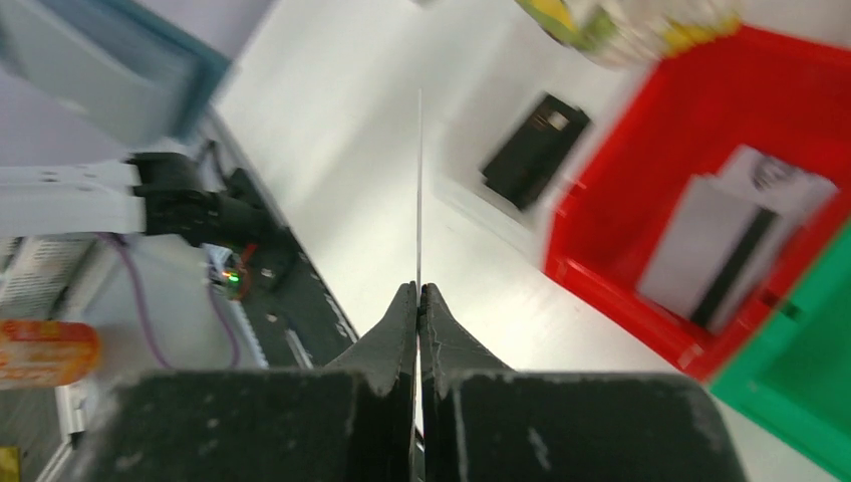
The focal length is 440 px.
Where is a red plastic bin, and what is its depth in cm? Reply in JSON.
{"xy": [755, 90], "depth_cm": 26.4}
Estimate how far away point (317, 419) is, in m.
0.032
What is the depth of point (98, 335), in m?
0.732
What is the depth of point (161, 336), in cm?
63.2
